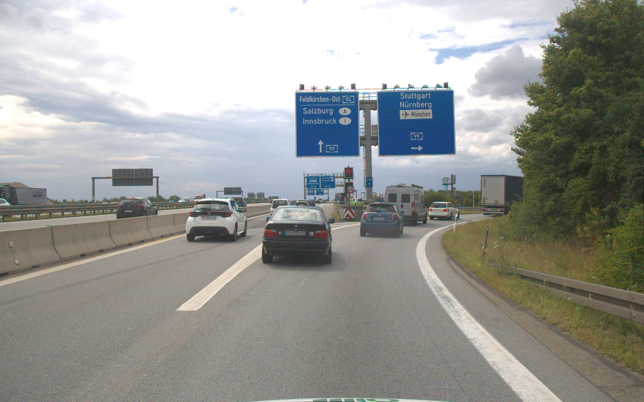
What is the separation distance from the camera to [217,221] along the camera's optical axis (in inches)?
710

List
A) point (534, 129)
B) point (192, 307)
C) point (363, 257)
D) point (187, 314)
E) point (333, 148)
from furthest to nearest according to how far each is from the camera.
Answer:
point (333, 148) → point (534, 129) → point (363, 257) → point (192, 307) → point (187, 314)

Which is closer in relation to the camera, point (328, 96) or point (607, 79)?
point (607, 79)

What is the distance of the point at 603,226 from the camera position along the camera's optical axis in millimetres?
16634

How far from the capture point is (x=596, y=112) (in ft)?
59.5

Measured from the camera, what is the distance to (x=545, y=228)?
22.1 metres

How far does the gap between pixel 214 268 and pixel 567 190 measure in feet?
40.0

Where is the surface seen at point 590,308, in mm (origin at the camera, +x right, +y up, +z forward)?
(3306, -1329, 6802)

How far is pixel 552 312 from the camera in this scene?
23.5 feet

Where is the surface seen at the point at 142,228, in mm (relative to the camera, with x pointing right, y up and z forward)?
(-6515, -1036, 19061)

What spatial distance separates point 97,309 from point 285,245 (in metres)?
5.09

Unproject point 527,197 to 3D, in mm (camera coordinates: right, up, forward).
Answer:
(9002, -9, 24348)

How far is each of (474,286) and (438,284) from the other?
64cm

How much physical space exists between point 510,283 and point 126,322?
6.34 meters

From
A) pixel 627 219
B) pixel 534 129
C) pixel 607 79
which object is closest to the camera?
pixel 627 219

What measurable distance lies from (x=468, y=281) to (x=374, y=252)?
6143 millimetres

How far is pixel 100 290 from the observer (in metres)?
9.03

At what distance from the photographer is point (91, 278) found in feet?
33.9

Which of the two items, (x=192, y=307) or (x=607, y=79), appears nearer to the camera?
(x=192, y=307)

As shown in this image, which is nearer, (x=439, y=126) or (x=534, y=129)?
(x=534, y=129)

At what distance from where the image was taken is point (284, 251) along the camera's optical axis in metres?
12.0

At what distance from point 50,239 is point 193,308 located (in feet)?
22.4

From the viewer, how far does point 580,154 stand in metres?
17.6
